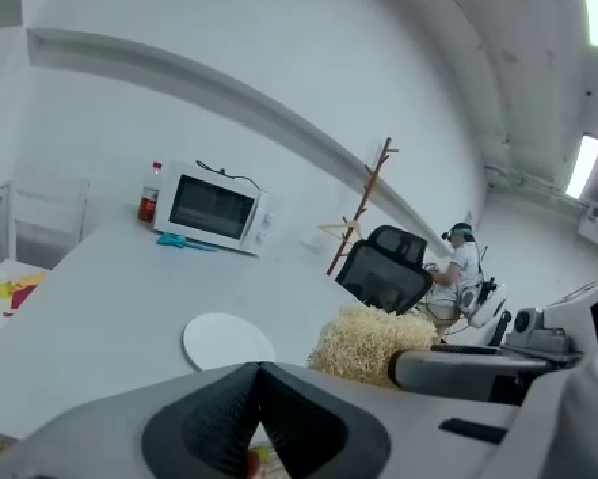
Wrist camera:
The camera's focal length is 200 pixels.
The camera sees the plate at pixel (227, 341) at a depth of 290 mm.
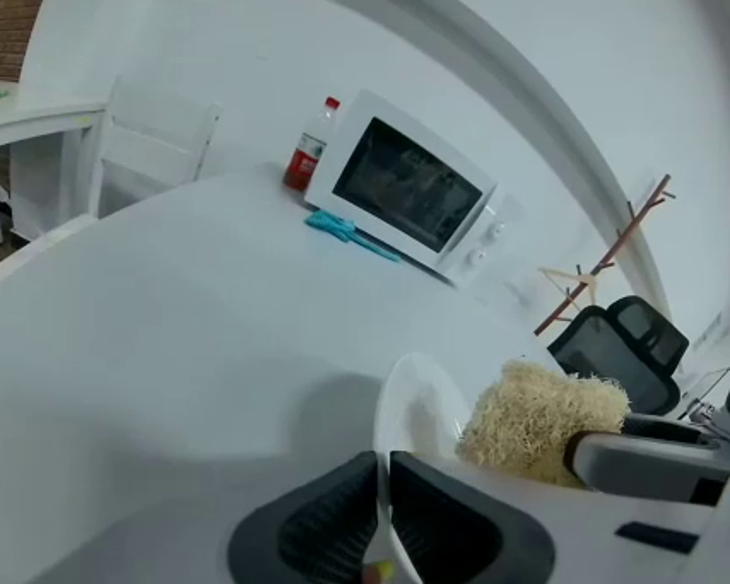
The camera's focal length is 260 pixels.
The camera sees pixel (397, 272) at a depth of 494 mm.
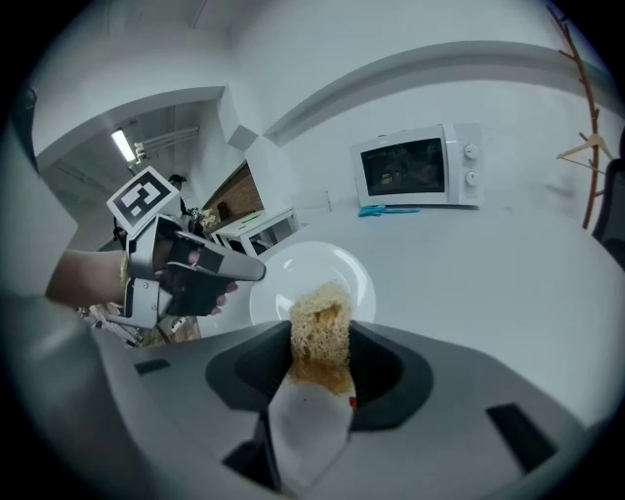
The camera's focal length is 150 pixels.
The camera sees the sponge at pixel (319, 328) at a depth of 95 mm.
